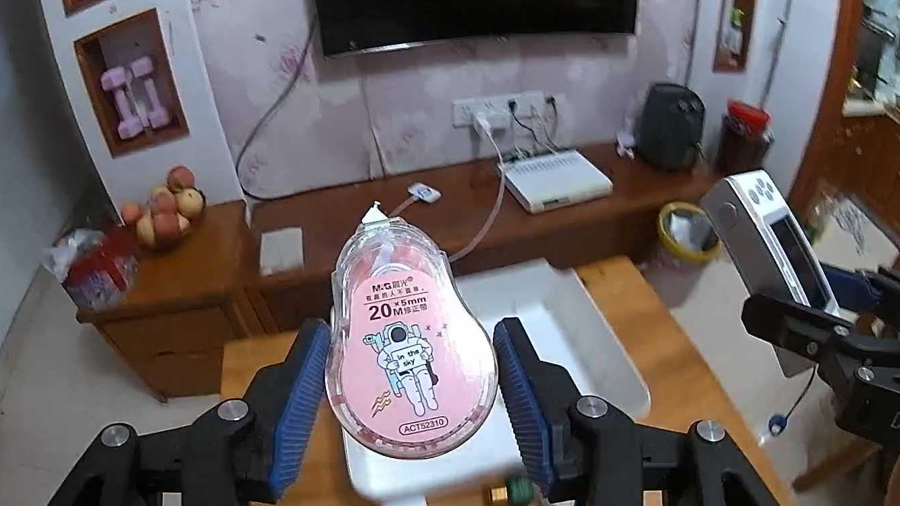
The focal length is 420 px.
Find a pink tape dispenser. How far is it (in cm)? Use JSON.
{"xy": [413, 366], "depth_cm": 9.8}
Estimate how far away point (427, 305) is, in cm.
10.6
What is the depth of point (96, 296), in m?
0.804
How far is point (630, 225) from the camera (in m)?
1.253
